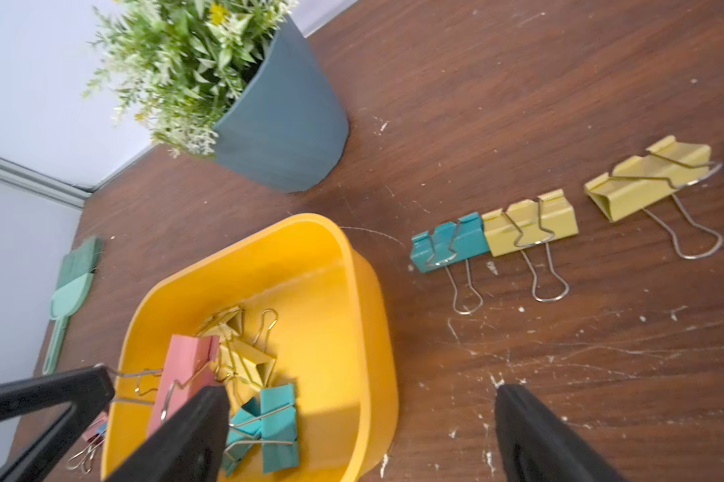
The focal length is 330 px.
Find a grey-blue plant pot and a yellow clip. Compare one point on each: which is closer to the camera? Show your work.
Grey-blue plant pot: at (283, 127), depth ≈ 26.1 cm
Yellow clip: at (525, 226), depth ≈ 20.9 cm
Comparison: 20.9 < 26.1
Answer: yellow clip
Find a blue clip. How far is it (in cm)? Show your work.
Location: (456, 241)
Edges: (410, 255), (483, 231)
Apparent span = √((483 − 410)² + (255 − 231)²) = 77 px
Actual span ≈ 5.1 cm
Distance = focal length × actual span / apparent span = 330 × 5.1 / 77 = 21.9 cm
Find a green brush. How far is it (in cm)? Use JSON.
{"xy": [78, 265], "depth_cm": 57.1}
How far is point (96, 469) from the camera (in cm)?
36.3
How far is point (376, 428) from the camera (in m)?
0.174
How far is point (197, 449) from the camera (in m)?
0.079
